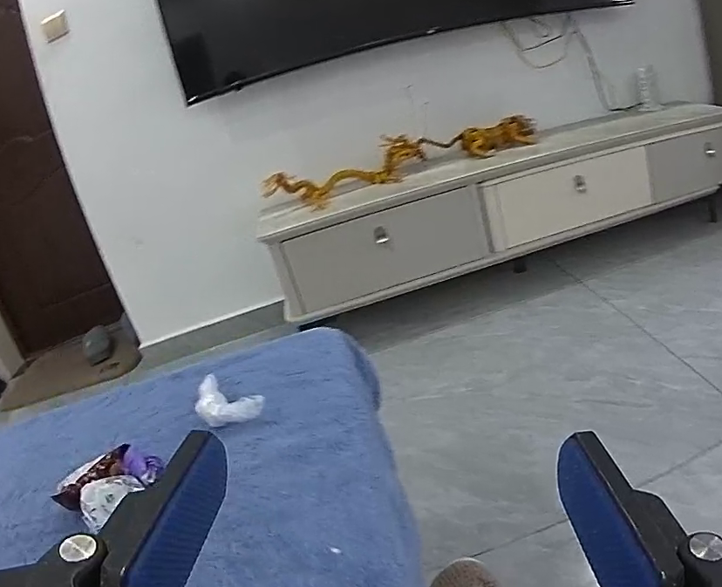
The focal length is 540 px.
Input: Which is farther out, point (549, 348) or point (657, 58)?
Output: point (657, 58)
Input: Which is farther out, point (258, 579) or point (473, 165)?
Output: point (473, 165)
Input: Which is farther out, point (568, 297) or point (320, 537)?
Output: point (568, 297)
Input: How far back from the lens is point (294, 235) (meters)? Leave out the unit.
Output: 1.48
Input: From point (294, 235), how far is point (320, 537) (meters)? Leave out the unit.
Output: 1.16
